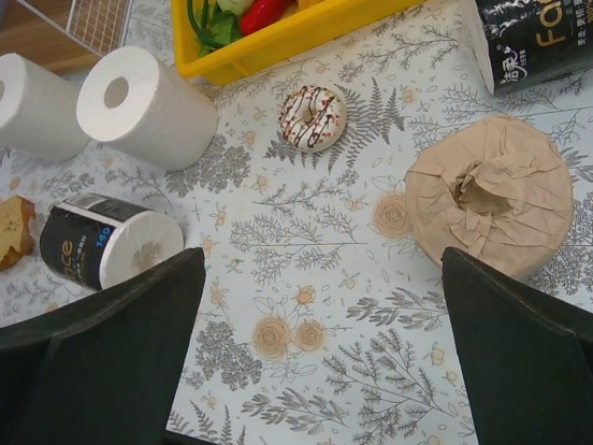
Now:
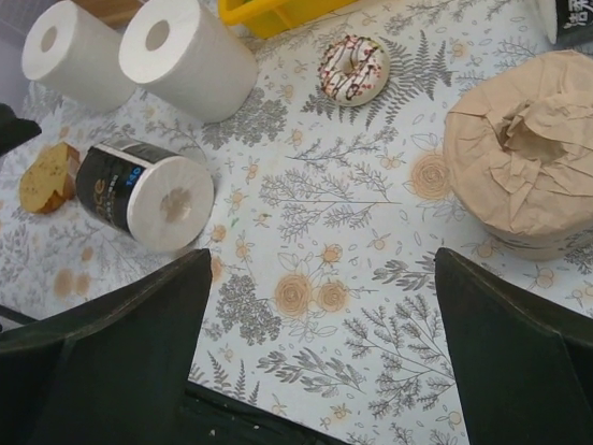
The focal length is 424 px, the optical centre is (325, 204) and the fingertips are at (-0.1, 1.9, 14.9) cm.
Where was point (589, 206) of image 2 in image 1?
[534, 255]
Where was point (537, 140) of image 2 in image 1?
[486, 194]
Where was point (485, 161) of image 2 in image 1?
[444, 218]
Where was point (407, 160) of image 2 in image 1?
[370, 202]
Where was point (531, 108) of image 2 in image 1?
[479, 167]
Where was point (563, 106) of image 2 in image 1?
[506, 167]
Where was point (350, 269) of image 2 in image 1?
[325, 308]
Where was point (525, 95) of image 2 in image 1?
[473, 155]
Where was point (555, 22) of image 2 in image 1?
[492, 79]
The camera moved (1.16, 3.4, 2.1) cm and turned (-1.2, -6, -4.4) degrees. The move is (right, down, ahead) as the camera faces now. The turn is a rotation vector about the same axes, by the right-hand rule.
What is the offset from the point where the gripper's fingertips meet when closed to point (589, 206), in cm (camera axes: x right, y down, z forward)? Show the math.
Match in image 1: (534, 255)
Lens distortion: small
Corrected for the turn = (534, 255) rotated by (1.2, 6, 4.4) degrees = (587, 267)
Disparity in y = 267 − 206 = 61 px
Pixels from centre = 267 − 204 = 63 px
Depth = (focal length × move down − pixels from centre × move ahead) / disparity = (424 × 3.4 − 63 × 2.1) / 61 = (1441.6 − 132.3) / 61 = 1309.3 / 61 = 21.5 cm
Right of the camera = (x − centre x) × depth / focal length = (589 − 325) × 21.5 / 424 = 13.4 cm
Down from the camera = (y − centre y) × depth / focal length = (206 − 204) × 21.5 / 424 = 0.1 cm
Offset = (right, down, depth) − fingertips = (13.4, 0.1, 21.5) − (-0.1, 1.9, 14.9) = (13.5, -1.8, 6.6) cm
Between the fingers? no
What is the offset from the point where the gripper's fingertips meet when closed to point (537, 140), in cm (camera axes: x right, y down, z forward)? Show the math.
Match in image 1: (486, 194)
Lens distortion: small
Corrected for the turn = (486, 194) rotated by (1.2, 6, 4.4) degrees = (540, 199)
Disparity in y = 199 − 140 = 59 px
Pixels from centre = 199 − 204 = -5 px
Depth = (focal length × move down − pixels from centre × move ahead) / disparity = (424 × 3.4 − (-5) × 2.1) / 59 = (1441.6 − (-10.5)) / 59 = 1452.1 / 59 = 24.6 cm
Right of the camera = (x − centre x) × depth / focal length = (537 − 325) × 24.6 / 424 = 12.3 cm
Down from the camera = (y − centre y) × depth / focal length = (140 − 204) × 24.6 / 424 = -3.7 cm
Offset = (right, down, depth) − fingertips = (12.3, -3.7, 24.6) − (-0.1, 1.9, 14.9) = (12.4, -5.6, 9.7) cm
Between the fingers? no
